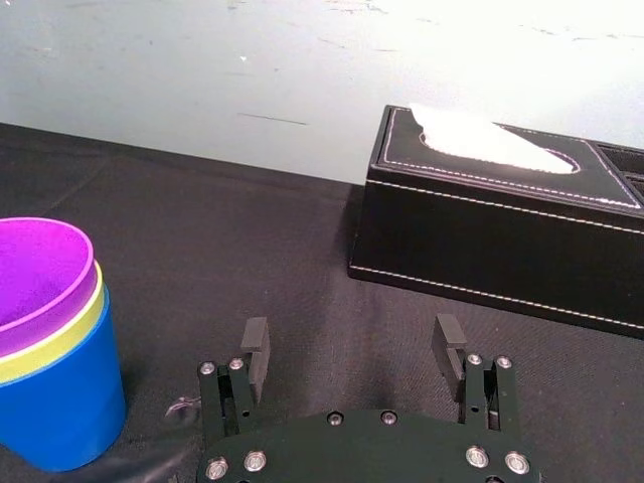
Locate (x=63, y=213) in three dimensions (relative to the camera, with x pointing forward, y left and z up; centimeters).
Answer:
(33.3, 22.2, 2.9)

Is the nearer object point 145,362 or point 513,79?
point 145,362

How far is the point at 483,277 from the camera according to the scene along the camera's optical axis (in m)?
0.28

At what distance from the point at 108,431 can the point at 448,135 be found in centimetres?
26.8

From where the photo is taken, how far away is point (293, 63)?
0.61 metres

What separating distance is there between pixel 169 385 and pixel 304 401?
0.249 ft

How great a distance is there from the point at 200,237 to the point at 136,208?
0.07 meters

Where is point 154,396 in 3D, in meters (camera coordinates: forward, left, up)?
(0.214, 0.093, -0.081)

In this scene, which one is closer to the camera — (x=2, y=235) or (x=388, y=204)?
(x=2, y=235)

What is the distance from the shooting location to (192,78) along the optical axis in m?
0.65

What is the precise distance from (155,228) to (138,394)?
0.15 m

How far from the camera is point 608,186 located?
25.9 centimetres

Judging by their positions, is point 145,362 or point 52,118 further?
point 52,118

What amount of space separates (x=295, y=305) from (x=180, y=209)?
0.497 feet

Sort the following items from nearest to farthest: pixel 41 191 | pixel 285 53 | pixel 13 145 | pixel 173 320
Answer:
1. pixel 173 320
2. pixel 41 191
3. pixel 13 145
4. pixel 285 53

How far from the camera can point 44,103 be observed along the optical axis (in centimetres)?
73.2

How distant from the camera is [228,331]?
254 mm

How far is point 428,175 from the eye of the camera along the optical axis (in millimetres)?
244

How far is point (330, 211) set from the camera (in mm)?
375

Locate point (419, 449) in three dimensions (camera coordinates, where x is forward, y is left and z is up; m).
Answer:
(0.116, -0.027, -0.059)

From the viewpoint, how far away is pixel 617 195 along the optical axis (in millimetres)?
250

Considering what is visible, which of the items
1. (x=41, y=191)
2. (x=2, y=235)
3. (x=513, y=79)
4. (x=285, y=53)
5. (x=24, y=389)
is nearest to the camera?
(x=24, y=389)

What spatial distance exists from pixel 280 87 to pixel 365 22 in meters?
0.16
